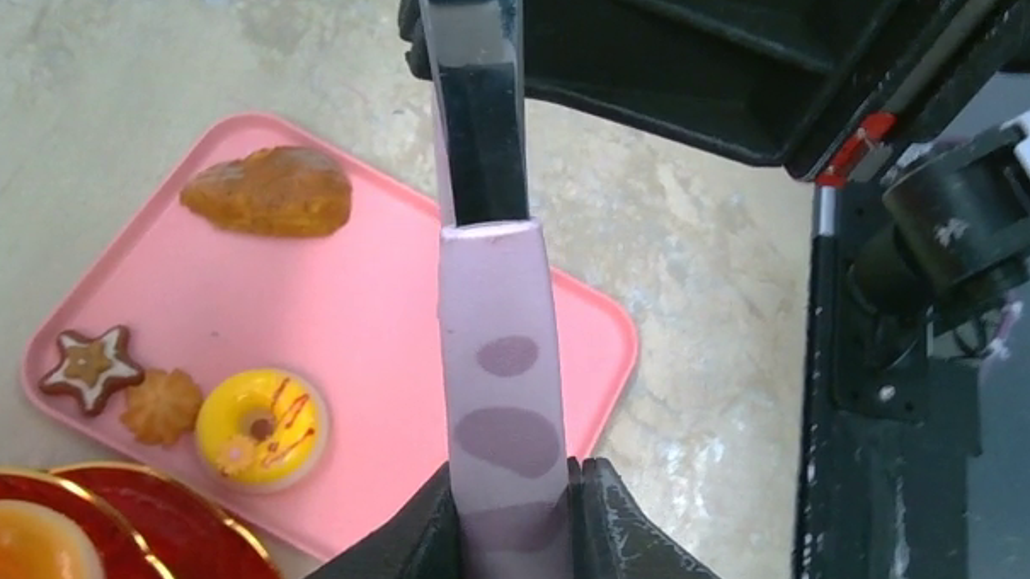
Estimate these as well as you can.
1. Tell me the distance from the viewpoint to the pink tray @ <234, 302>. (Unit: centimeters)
43.6 centimeters
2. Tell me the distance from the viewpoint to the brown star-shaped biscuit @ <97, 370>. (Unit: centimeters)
39.8 centimeters
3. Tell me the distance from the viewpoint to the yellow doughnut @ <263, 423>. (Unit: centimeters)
39.3 centimeters
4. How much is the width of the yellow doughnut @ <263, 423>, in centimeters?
6.5 centimeters
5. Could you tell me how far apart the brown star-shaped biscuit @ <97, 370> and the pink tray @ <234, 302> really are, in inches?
3.2 inches
